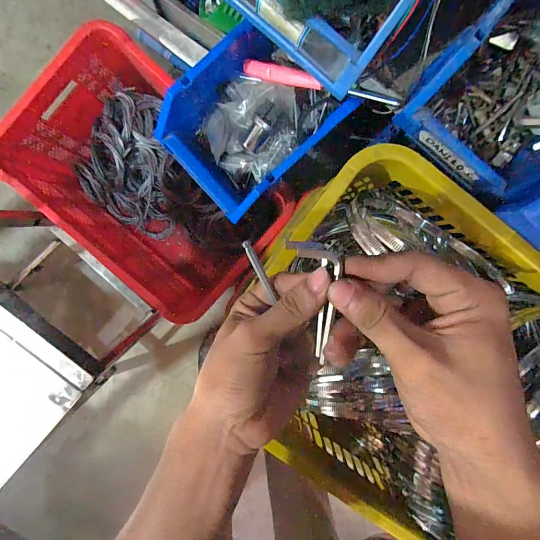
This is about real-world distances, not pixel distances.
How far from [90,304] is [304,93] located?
0.88m

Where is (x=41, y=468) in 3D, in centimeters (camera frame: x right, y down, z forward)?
(-70.3, 61.0, 101.3)

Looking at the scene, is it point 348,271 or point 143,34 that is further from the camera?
point 143,34

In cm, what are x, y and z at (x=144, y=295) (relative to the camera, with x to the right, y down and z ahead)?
(-30.2, 6.2, 79.0)

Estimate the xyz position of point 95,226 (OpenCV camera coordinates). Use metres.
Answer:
(-0.398, -0.098, 0.751)

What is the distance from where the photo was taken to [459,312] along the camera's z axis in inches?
6.85

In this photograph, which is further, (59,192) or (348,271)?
(59,192)

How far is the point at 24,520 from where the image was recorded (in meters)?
0.99

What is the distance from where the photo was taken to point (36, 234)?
1.00 m

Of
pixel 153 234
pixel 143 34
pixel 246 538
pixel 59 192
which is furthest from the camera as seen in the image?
pixel 246 538

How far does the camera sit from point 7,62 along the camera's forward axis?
0.88m

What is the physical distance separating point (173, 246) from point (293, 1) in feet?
2.39

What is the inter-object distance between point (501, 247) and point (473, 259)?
0.143ft

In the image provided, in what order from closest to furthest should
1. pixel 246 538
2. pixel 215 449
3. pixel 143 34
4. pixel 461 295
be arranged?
pixel 461 295 → pixel 215 449 → pixel 143 34 → pixel 246 538

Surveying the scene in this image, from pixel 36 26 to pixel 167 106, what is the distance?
729 mm

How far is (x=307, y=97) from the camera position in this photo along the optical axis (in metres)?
0.52

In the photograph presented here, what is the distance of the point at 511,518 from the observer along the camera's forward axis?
0.18 metres

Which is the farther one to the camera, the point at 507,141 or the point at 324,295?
the point at 507,141

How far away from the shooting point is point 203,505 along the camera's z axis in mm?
211

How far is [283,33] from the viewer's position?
1.151 ft

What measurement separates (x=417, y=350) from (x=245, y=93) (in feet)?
1.66

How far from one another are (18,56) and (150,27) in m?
0.49

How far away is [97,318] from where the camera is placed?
1.03 metres
